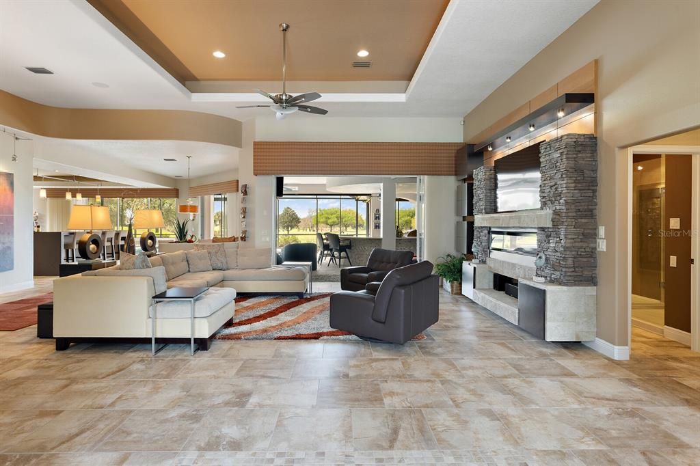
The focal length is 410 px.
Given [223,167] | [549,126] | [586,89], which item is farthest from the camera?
[223,167]

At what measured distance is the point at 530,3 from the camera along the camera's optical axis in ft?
12.8

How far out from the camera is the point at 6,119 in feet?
21.6

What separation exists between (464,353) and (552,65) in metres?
3.45

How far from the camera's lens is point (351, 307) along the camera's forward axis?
4207 mm

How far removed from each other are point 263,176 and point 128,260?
169 inches

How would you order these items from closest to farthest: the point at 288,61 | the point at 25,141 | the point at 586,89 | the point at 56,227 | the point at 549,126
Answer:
the point at 586,89
the point at 549,126
the point at 288,61
the point at 25,141
the point at 56,227

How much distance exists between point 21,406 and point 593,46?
5647 millimetres

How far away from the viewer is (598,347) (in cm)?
396

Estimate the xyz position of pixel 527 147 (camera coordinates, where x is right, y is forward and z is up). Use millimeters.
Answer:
(2155, 4934, 1034)

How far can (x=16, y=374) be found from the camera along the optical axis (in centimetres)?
333

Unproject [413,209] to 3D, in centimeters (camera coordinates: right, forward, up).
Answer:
(273, 1734, 101)

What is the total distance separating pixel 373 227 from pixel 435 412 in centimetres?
1319

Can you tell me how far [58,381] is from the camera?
10.4 ft

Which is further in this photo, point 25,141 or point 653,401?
point 25,141

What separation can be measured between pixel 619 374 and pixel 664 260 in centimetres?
198

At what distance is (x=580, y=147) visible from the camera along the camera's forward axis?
3.99 m

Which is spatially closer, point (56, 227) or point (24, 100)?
point (24, 100)

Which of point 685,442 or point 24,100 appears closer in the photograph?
point 685,442

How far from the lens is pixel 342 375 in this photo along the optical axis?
10.9 ft

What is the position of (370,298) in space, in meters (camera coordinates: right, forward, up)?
(0.21, 4.13, -0.67)

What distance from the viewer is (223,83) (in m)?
7.11

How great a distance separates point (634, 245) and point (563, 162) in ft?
6.65
